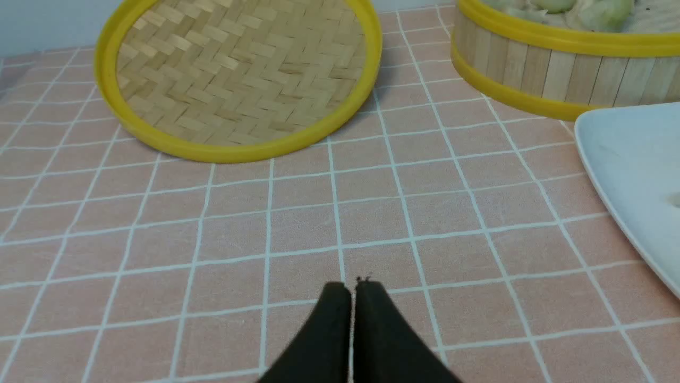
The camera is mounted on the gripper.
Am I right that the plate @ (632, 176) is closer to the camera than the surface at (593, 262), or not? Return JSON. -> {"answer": false}
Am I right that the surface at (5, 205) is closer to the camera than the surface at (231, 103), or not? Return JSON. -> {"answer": true}
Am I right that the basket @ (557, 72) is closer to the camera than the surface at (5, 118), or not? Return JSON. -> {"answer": true}
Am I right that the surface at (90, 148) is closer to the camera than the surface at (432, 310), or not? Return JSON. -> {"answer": false}
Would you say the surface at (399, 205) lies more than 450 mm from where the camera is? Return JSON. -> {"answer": false}
